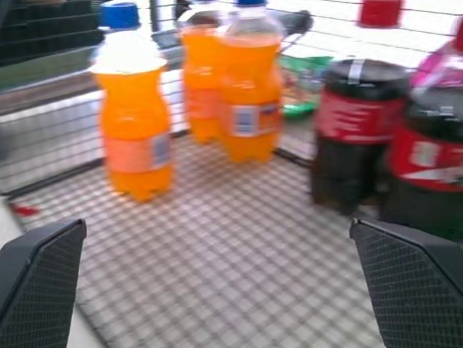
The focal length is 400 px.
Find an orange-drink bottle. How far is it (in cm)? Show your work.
Location: (127, 67)
Edges: (123, 3), (138, 201)
Size in pixels = √((138 - 123)² + (201 - 3)²) = 199 px
Real size ≈ 15.9 cm
Distance = focal length × real size / size in pixels = 400 × 15.9 / 199 = 32.0 cm
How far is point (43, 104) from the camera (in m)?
0.456
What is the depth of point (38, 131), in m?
0.476
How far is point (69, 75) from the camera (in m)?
0.461
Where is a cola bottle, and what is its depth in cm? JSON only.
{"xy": [366, 87], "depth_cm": 26.1}
